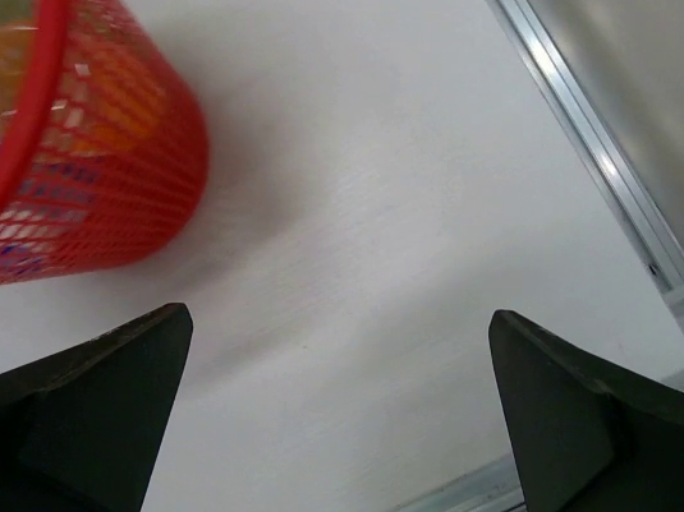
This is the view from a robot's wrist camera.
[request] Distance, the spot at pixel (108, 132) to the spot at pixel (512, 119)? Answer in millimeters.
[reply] 274
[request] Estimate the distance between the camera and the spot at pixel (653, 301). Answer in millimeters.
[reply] 345
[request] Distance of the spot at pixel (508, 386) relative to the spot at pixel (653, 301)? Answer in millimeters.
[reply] 278
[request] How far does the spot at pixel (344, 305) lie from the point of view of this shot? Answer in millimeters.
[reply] 379
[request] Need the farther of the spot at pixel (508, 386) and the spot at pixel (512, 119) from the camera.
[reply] spot at pixel (512, 119)
